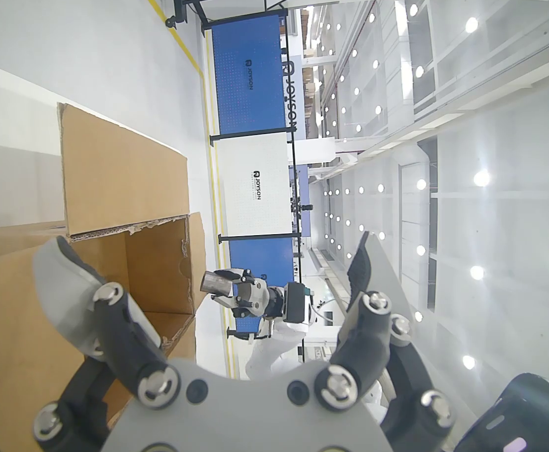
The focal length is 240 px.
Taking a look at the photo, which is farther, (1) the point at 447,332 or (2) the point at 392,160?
(2) the point at 392,160

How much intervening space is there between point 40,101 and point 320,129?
7407 mm

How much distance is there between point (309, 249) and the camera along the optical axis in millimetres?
7300

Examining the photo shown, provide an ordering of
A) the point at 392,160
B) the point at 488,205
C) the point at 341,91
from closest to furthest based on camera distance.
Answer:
the point at 488,205 → the point at 392,160 → the point at 341,91

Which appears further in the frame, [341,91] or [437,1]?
[341,91]

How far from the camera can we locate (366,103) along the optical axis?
5958 mm

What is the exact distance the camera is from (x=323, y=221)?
24.453 feet

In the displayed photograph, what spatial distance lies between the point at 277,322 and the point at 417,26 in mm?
6097

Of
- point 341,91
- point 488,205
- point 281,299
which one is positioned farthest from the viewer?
point 341,91

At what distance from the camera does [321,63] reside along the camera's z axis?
6.46 m

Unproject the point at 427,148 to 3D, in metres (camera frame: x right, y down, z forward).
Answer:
(2.961, -1.508, 4.764)

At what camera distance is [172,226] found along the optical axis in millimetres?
483

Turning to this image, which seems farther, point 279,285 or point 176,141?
point 279,285

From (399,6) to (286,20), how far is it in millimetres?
3165

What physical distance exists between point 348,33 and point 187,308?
7.29 m

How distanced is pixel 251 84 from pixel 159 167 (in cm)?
317.8

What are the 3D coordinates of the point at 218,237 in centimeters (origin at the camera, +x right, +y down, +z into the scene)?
(-78.8, 16.2, 331.3)

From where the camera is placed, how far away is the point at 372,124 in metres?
5.80

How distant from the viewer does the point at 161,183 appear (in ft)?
1.11

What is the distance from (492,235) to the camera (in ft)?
12.28

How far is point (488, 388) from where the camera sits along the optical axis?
3799 millimetres

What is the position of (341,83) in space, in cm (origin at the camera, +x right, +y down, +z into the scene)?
(186.4, -395.1, 661.1)

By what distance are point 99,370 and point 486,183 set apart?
5022 millimetres
